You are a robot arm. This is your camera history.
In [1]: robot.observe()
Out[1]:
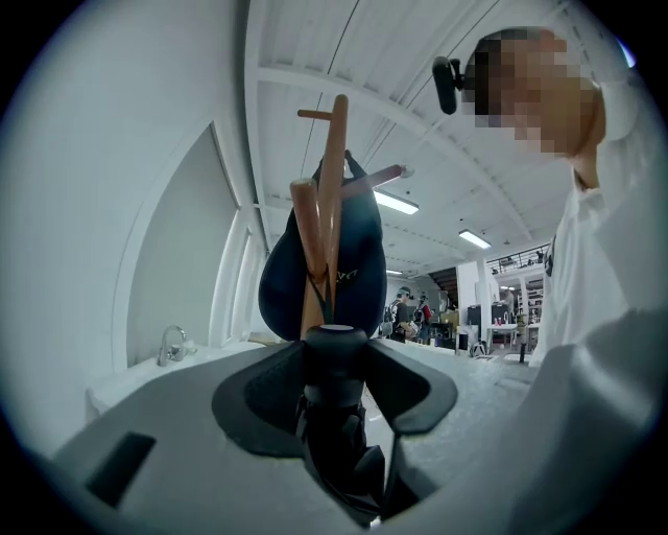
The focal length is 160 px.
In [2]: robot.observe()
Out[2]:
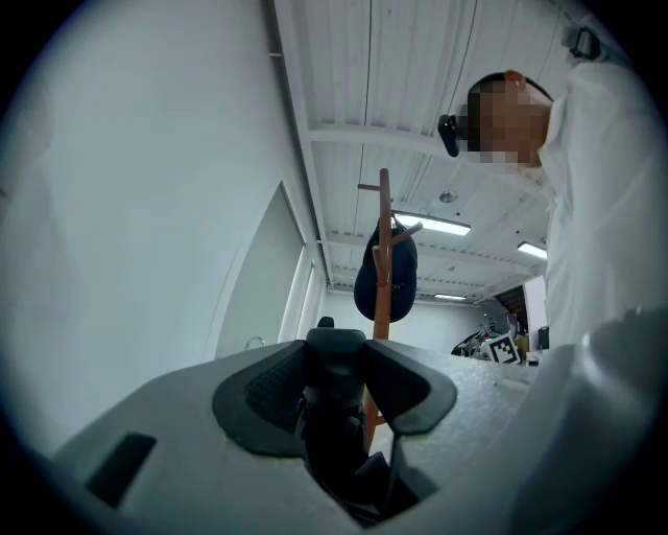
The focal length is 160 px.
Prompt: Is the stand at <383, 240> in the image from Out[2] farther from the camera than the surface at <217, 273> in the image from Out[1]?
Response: no

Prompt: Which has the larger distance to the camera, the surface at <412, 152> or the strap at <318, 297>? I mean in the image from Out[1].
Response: the surface at <412, 152>

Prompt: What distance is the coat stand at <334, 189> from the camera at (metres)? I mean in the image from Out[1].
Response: 0.19 m

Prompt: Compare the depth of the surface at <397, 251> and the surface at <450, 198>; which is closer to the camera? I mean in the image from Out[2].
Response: the surface at <397, 251>

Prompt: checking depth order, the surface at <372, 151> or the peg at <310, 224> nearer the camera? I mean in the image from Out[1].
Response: the peg at <310, 224>

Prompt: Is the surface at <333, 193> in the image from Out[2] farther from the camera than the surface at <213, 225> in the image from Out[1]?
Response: yes

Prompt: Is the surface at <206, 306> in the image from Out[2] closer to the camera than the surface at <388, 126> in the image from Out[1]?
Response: yes

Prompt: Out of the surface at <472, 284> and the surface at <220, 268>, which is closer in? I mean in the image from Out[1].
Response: the surface at <220, 268>

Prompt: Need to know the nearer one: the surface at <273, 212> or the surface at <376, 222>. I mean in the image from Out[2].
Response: the surface at <273, 212>

